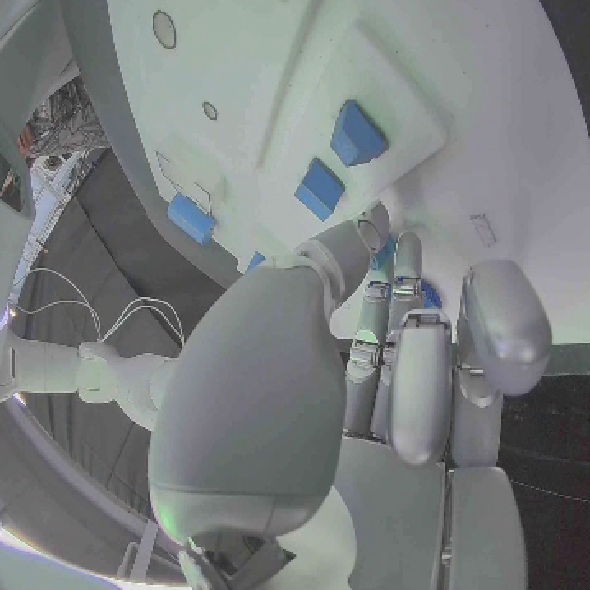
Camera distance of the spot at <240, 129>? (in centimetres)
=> ~13.1 cm
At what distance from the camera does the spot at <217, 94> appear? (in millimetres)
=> ~117 mm
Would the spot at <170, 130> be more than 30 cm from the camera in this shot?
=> no
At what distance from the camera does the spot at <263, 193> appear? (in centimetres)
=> ~18.0 cm
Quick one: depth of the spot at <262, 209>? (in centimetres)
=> ~20.2 cm
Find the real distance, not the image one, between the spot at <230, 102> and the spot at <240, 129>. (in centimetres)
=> ~1.6 cm
